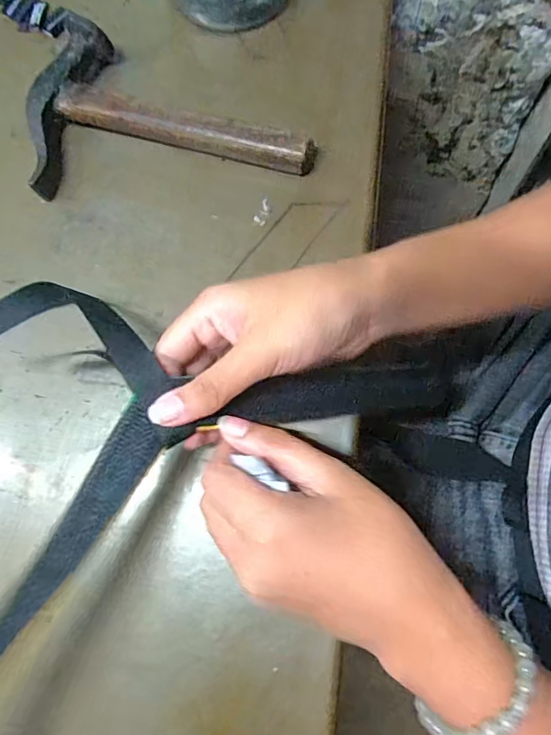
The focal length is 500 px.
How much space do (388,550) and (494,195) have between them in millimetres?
720

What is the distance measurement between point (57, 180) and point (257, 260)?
0.478 feet

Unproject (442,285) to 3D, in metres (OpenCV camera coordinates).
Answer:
(0.085, -0.042, 0.249)

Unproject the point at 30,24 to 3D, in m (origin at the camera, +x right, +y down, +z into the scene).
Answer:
(-0.178, -0.252, 0.374)

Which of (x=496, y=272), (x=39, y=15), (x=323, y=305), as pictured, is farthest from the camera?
(x=39, y=15)

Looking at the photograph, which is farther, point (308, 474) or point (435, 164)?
point (435, 164)

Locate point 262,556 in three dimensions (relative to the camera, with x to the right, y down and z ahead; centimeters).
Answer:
(-0.4, 7.4, 20.2)

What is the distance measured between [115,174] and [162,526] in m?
0.229

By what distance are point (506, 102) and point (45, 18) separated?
19.85 inches

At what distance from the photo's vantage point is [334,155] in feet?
1.095

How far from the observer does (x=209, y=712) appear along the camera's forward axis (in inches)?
10.54

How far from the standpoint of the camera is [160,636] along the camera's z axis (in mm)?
274

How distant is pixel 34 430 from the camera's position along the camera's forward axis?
0.308 metres

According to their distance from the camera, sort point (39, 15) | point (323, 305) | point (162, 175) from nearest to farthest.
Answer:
1. point (323, 305)
2. point (162, 175)
3. point (39, 15)

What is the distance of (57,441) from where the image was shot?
0.305 metres

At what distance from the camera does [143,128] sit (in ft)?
1.083

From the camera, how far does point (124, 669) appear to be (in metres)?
0.273

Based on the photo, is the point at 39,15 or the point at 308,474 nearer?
the point at 308,474

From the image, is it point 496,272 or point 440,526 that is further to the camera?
point 440,526

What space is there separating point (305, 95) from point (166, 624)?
0.341 meters

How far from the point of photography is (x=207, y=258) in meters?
0.325

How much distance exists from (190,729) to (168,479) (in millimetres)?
126

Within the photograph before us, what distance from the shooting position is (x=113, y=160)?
34.3 cm
